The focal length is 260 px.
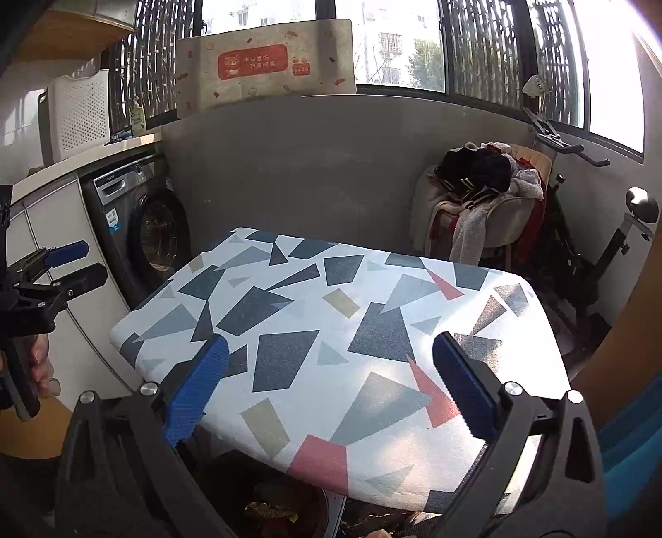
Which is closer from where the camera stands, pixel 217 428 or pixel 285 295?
pixel 217 428

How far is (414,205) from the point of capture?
4.313 feet

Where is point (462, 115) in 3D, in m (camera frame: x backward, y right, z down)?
(-1.110, 0.734, -0.838)

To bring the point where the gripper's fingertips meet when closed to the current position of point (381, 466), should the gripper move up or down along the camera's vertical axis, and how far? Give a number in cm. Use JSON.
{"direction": "down", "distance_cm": 21.8}

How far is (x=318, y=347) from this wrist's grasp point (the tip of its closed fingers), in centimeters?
31.9

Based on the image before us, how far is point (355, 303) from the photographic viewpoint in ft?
1.71

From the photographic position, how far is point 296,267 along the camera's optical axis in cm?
65.5

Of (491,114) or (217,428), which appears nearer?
(217,428)

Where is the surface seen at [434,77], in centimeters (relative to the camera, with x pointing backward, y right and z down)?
(-114.8, 63.1, -115.0)

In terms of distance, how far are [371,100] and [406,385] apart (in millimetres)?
1229

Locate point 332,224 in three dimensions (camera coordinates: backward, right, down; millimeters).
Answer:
(-1415, 6, -230)

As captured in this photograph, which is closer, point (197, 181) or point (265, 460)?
point (265, 460)

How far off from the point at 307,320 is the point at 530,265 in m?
1.24

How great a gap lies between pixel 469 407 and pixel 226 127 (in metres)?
1.36

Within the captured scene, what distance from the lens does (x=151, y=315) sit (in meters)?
0.49

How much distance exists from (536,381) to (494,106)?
1693 millimetres

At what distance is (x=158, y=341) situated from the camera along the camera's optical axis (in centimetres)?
42.5

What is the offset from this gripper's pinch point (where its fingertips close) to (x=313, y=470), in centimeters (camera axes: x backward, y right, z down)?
(-11.6, -2.3, 22.4)

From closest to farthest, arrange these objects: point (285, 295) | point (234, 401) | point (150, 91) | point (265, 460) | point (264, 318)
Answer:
point (265, 460) < point (234, 401) < point (264, 318) < point (285, 295) < point (150, 91)

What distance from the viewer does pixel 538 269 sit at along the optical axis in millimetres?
1055

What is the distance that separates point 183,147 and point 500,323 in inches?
58.29

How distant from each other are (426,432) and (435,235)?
104.2cm

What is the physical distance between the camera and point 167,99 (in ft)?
3.47

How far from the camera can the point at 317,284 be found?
0.58 metres

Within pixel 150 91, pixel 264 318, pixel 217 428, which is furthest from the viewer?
pixel 150 91

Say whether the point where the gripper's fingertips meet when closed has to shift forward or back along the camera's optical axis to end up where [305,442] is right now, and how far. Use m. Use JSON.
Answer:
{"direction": "forward", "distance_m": 0.150}

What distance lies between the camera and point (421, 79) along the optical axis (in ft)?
3.81
